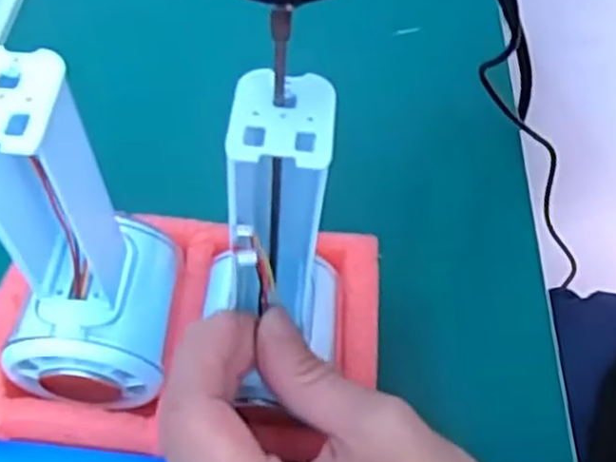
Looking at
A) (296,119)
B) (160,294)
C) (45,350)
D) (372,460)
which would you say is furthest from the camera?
(160,294)

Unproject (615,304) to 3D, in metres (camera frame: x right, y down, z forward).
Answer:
(0.217, 0.052, 0.521)

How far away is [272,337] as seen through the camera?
23.1cm

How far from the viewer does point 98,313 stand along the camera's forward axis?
9.84 inches

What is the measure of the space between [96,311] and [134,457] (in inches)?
2.23

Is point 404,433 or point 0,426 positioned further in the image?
point 0,426

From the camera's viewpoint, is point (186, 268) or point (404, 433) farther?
point (186, 268)

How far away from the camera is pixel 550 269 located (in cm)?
54.1

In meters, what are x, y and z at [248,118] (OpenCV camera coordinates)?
(-0.015, -0.028, 0.181)

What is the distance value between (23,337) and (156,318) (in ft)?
0.148

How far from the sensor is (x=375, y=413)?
0.216 metres

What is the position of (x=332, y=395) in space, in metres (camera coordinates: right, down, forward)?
(0.007, 0.049, 0.223)

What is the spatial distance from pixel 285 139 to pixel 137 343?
111mm

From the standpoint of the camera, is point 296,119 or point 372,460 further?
point 372,460

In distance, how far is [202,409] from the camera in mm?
195

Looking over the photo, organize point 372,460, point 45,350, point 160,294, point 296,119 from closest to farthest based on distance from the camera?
point 296,119, point 372,460, point 45,350, point 160,294

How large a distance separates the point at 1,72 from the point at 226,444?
0.111 m

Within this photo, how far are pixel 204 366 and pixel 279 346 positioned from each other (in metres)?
0.033

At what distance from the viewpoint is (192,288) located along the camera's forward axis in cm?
28.9

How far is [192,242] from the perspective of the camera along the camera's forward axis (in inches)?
11.67

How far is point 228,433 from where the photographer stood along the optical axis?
0.634ft

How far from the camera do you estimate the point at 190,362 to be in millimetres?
202
